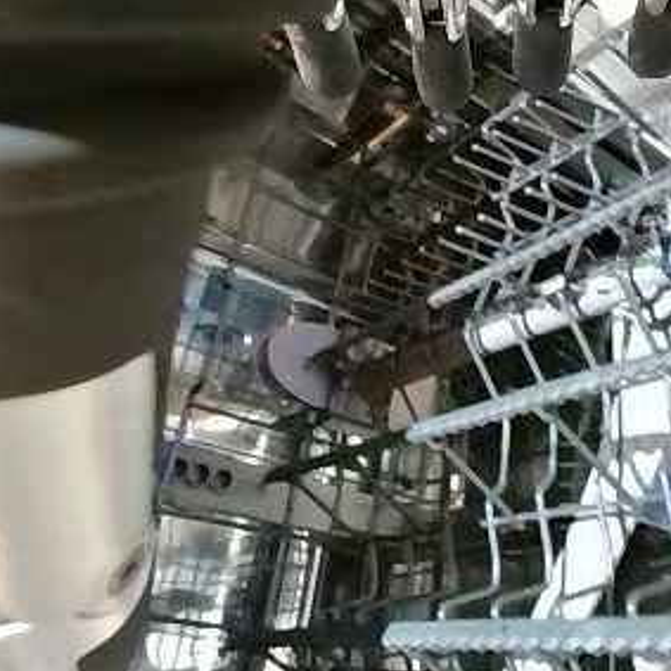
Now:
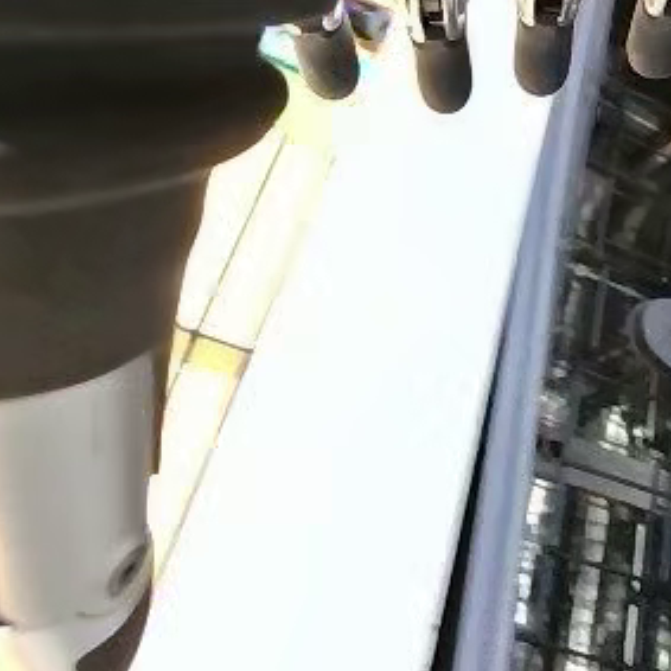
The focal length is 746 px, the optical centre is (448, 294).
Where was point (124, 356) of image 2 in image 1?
on the gripper
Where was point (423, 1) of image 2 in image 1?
on the gripper
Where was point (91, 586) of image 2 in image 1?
on the gripper
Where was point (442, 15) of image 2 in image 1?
on the gripper
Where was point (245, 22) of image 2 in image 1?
on the gripper
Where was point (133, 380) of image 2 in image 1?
on the gripper
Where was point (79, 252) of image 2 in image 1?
on the gripper
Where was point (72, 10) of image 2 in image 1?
on the gripper
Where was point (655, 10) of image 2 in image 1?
on the gripper
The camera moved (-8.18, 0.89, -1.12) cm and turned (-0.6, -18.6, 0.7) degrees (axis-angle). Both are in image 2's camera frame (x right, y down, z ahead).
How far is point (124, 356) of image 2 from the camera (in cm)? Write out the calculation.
Same point in image 1: it moves with the camera, so can't triangulate
Estimated depth ~ 6.1 cm
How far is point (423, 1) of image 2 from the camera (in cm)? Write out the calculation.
Same point in image 1: it moves with the camera, so can't triangulate
Estimated depth ~ 15.8 cm
